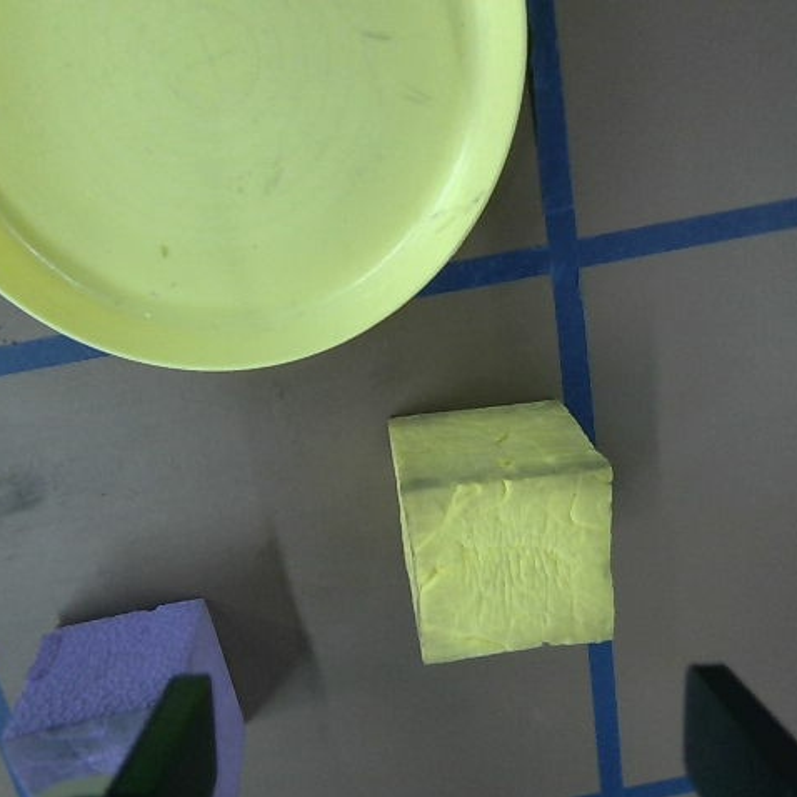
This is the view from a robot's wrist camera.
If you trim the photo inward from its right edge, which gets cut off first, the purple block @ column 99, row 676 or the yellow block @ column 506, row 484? the yellow block
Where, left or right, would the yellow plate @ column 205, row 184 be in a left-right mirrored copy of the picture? right
